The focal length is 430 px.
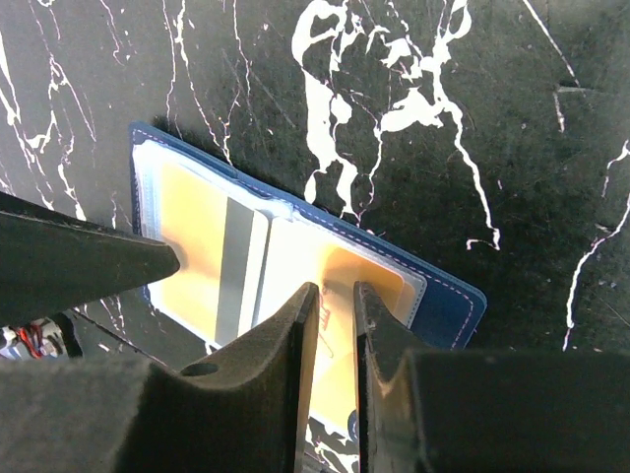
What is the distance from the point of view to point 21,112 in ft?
0.814

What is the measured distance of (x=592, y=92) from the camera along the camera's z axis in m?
0.094

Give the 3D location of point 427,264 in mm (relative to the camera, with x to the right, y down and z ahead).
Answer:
(38, 9, 139)

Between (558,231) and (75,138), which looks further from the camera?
(75,138)

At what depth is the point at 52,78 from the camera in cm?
21.7

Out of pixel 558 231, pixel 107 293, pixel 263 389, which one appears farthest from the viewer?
pixel 107 293

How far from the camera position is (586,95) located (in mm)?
95

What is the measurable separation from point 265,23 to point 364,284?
0.089 meters

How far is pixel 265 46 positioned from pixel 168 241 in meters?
0.100

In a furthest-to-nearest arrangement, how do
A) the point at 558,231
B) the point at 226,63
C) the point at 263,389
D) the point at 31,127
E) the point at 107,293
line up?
the point at 31,127, the point at 107,293, the point at 226,63, the point at 558,231, the point at 263,389

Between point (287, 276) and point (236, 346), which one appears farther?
point (287, 276)

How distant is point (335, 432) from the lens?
0.207m

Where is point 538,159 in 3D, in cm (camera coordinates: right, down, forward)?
(5.9, -2.0, 10.7)

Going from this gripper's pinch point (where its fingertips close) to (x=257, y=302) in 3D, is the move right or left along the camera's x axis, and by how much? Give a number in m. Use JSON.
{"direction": "left", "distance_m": 0.031}

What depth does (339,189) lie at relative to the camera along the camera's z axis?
14.8cm

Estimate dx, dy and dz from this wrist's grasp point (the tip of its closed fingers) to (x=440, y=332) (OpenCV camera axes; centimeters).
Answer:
(3.7, 1.4, -0.5)

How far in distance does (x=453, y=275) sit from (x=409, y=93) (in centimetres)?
5.9

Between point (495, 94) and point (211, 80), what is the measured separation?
0.334 feet

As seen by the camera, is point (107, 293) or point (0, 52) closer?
point (107, 293)

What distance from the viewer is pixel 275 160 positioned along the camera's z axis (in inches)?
6.23

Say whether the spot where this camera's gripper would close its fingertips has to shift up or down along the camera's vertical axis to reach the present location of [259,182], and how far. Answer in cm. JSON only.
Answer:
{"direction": "up", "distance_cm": 3.9}

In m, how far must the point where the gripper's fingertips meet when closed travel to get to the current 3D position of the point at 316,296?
0.007

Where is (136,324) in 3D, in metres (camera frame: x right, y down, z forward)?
(-0.112, 0.056, 0.280)

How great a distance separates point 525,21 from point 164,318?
232 mm

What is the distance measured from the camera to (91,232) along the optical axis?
0.561ft

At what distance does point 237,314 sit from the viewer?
0.196m

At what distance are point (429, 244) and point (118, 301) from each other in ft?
0.722
